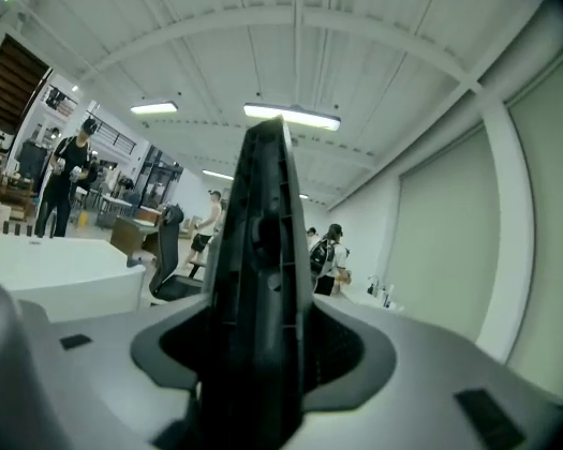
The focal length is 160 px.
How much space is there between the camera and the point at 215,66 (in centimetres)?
134.7

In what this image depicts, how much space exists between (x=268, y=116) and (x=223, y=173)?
301.7cm

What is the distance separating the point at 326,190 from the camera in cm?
451.4

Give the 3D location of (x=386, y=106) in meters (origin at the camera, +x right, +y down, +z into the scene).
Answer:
(1.283, -1.361, 1.473)

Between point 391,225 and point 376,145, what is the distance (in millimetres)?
1260

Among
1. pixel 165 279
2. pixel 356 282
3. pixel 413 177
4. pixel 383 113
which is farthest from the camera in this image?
pixel 356 282

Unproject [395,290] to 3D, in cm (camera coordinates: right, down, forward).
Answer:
(142.2, 83.0, 176.9)

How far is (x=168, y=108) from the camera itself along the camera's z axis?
5.847 feet

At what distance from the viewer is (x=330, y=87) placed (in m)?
1.453

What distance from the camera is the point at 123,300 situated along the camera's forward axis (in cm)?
83.9

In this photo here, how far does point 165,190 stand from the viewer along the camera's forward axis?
397.1 cm

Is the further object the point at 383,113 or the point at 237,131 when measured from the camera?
the point at 237,131

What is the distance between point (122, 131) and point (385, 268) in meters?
7.544

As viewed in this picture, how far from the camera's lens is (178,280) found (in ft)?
3.549

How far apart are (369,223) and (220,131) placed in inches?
128.66

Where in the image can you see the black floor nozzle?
(260, 258)

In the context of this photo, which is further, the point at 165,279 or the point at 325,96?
the point at 325,96

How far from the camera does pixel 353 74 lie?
1209 millimetres
